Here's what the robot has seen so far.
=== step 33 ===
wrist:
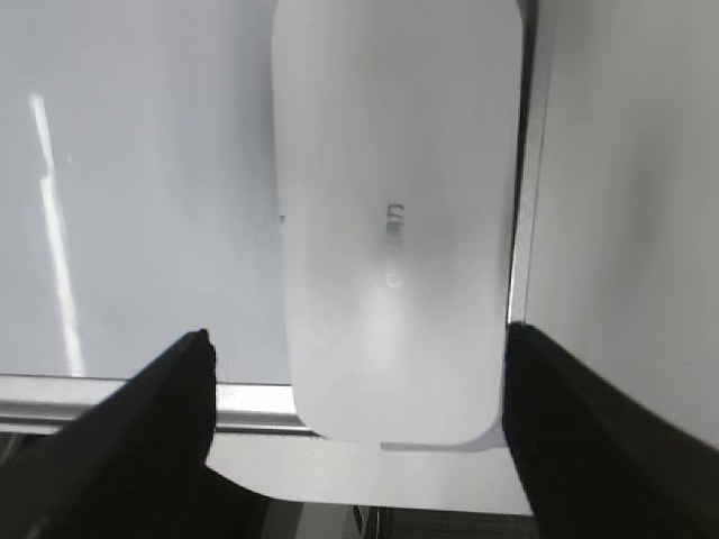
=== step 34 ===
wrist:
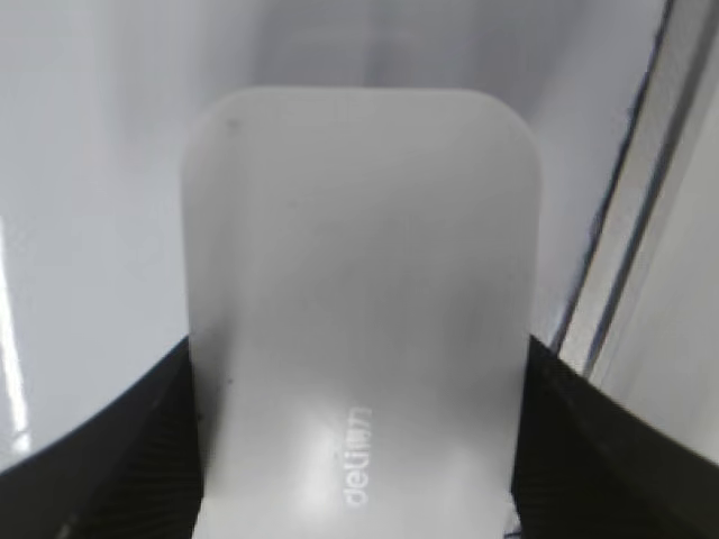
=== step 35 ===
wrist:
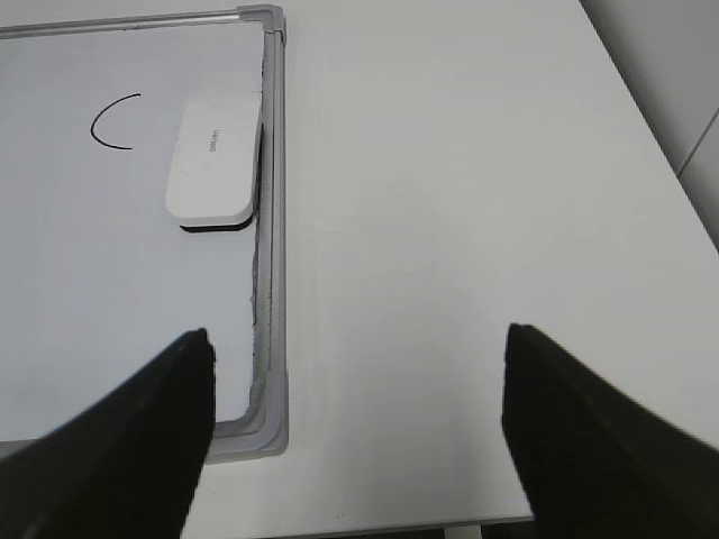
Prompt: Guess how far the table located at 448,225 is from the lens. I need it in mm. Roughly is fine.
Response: 390 millimetres, roughly.

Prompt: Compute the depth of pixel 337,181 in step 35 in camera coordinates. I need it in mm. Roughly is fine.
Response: The depth is 421 millimetres.

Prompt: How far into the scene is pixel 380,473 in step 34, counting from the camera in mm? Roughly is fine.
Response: Around 101 millimetres.

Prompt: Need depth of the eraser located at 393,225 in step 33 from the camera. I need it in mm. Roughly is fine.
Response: Close to 167 millimetres.

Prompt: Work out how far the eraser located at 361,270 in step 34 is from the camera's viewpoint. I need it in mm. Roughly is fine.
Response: It's about 92 millimetres away.

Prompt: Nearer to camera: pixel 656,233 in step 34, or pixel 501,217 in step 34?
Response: Pixel 501,217 in step 34 is nearer the lens.

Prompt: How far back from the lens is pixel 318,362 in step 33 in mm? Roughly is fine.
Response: 174 millimetres or so.

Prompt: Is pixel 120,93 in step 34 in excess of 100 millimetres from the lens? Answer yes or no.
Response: yes

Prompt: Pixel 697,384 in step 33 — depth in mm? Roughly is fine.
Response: The camera is 196 millimetres from pixel 697,384 in step 33.

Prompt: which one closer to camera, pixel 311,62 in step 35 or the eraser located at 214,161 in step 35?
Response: That's the eraser located at 214,161 in step 35.

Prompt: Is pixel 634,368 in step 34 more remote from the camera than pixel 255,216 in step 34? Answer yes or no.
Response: yes

